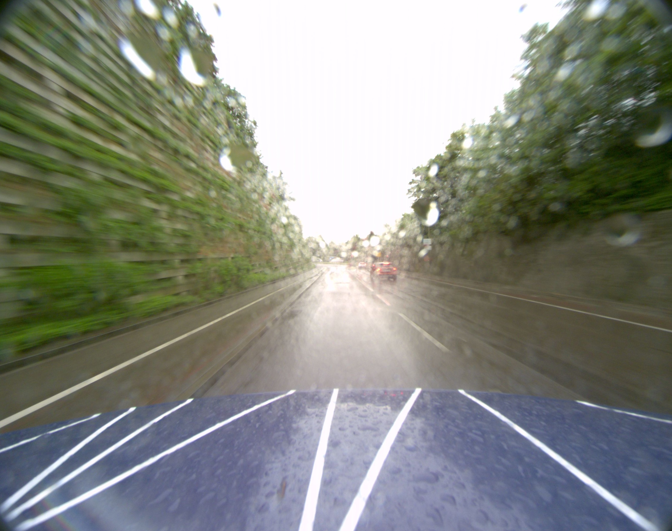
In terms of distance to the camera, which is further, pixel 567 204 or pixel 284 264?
pixel 284 264

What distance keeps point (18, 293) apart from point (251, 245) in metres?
13.0

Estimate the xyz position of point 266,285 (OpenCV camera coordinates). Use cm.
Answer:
(-443, 130, 1561)

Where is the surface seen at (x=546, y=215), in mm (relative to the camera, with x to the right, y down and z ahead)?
(8882, -2122, 10288)

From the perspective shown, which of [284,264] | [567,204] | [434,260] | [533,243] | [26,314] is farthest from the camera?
[284,264]

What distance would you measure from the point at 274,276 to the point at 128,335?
1454cm

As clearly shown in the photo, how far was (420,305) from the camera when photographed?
9.13 m

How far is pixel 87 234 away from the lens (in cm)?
570

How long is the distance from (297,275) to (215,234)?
16.5 m

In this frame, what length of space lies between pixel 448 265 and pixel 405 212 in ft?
83.1

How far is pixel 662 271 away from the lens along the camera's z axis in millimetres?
6156

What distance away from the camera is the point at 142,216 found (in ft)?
23.9

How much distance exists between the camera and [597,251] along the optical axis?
8000 millimetres

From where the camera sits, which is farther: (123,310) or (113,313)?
(123,310)

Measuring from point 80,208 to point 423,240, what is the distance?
29.9 meters

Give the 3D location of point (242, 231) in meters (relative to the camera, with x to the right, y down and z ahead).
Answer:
(-6.38, -2.35, 16.79)

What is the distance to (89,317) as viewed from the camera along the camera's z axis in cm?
499

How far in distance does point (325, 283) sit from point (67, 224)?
1479cm

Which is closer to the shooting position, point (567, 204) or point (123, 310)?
point (123, 310)

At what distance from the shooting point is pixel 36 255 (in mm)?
4835

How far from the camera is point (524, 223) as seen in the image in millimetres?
10942

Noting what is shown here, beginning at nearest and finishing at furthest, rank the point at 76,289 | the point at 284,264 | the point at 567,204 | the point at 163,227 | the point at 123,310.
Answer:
the point at 76,289 < the point at 123,310 < the point at 163,227 < the point at 567,204 < the point at 284,264

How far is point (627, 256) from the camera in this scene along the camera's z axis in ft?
23.1
